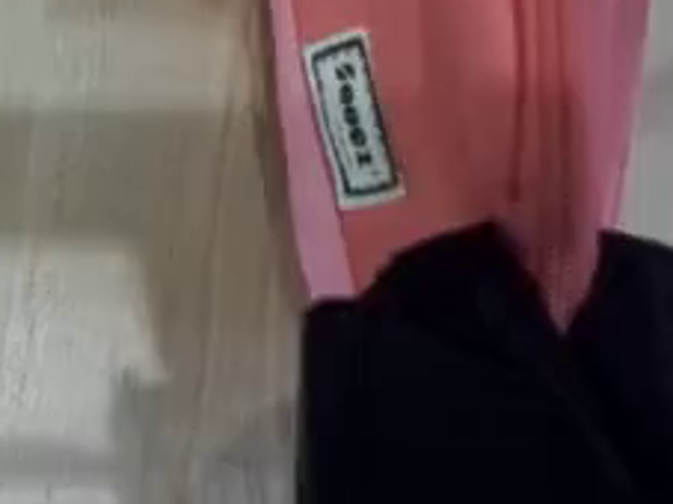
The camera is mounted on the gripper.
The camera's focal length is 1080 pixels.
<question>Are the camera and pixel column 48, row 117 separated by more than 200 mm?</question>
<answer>yes</answer>
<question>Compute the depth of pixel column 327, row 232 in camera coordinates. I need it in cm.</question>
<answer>21.7 cm</answer>
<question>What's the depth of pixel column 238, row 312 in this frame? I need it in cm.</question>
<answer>26.8 cm</answer>
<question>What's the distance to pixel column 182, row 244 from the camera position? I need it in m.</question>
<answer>0.265 m</answer>
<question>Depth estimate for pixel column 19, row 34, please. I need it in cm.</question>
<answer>25.7 cm</answer>
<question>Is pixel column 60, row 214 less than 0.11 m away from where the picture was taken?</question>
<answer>no</answer>
